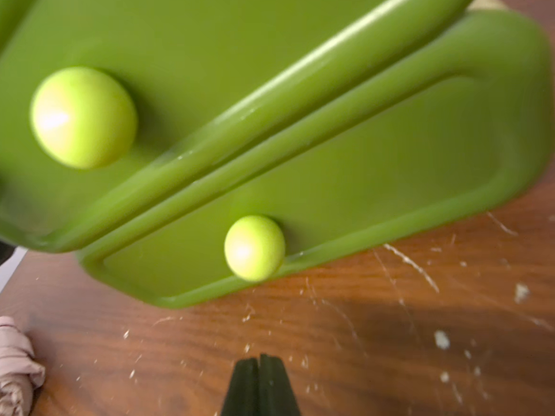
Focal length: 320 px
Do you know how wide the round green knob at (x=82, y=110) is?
Best guess: 2.4cm.
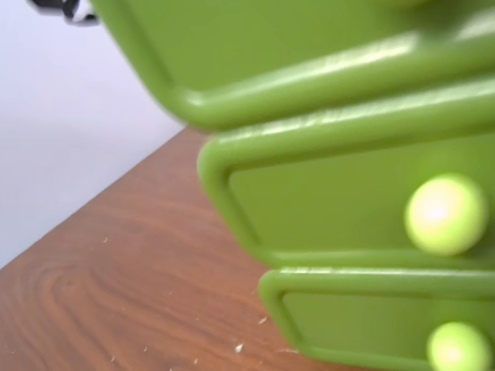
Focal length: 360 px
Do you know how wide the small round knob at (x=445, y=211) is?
Best guess: 2.3cm.
